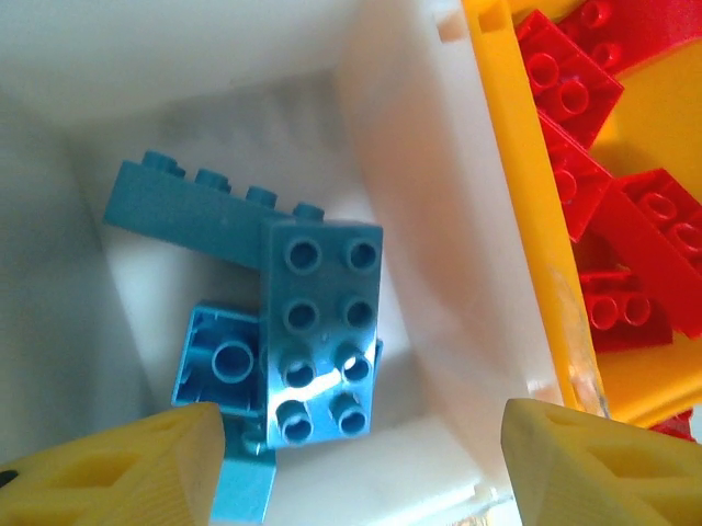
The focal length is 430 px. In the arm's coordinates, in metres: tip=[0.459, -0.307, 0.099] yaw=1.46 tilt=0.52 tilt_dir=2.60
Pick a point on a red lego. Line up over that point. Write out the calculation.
Red lego: at (622, 33)
Going straight down, the gripper lands at: (339, 387)
Gap right in the picture ≈ 0.110 m
Gap up in the picture ≈ 0.120 m
Picture right, in the arm's axes = (cos(yaw), sin(yaw)) = (cos(1.46), sin(1.46)) = (0.111, 0.994)
Picture up, in the arm's axes = (-sin(yaw), cos(yaw)) = (-0.994, 0.111)
Move = gap right * picture right + gap up * picture up = 0.110 * (0.111, 0.994) + 0.120 * (-0.994, 0.111) = (-0.107, 0.123) m
Goal = tip + move = (0.459, -0.307) + (-0.107, 0.123) = (0.352, -0.184) m
Distance to move = sqrt((-0.107)^2 + 0.123^2) = 0.163 m
Lined up before moving (within 0.02 m)? 0.163 >= 0.02, so no
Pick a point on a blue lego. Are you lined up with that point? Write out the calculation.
Blue lego: at (155, 203)
Going straight down, the gripper lands at: (339, 387)
Gap right in the picture ≈ -0.051 m
Gap up in the picture ≈ 0.053 m
Picture right, in the arm's axes = (cos(yaw), sin(yaw)) = (cos(1.46), sin(1.46)) = (0.111, 0.994)
Picture up, in the arm's axes = (-sin(yaw), cos(yaw)) = (-0.994, 0.111)
Move = gap right * picture right + gap up * picture up = -0.051 * (0.111, 0.994) + 0.053 * (-0.994, 0.111) = (-0.058, -0.045) m
Goal = tip + move = (0.459, -0.307) + (-0.058, -0.045) = (0.401, -0.352) m
Distance to move = sqrt((-0.058)^2 + (-0.045)^2) = 0.073 m
Lined up (within 0.02 m)? 0.073 >= 0.02, so no
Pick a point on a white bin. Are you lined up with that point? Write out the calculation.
White bin: at (296, 98)
Going straight down, the gripper lands at: (339, 387)
Gap right in the picture ≈ -0.008 m
Gap up in the picture ≈ 0.099 m
Picture right, in the arm's axes = (cos(yaw), sin(yaw)) = (cos(1.46), sin(1.46)) = (0.111, 0.994)
Picture up, in the arm's axes = (-sin(yaw), cos(yaw)) = (-0.994, 0.111)
Move = gap right * picture right + gap up * picture up = -0.008 * (0.111, 0.994) + 0.099 * (-0.994, 0.111) = (-0.099, 0.003) m
Goal = tip + move = (0.459, -0.307) + (-0.099, 0.003) = (0.360, -0.304) m
Distance to move = sqrt((-0.099)^2 + 0.003^2) = 0.099 m
Lined up (within 0.02 m)? 0.099 >= 0.02, so no
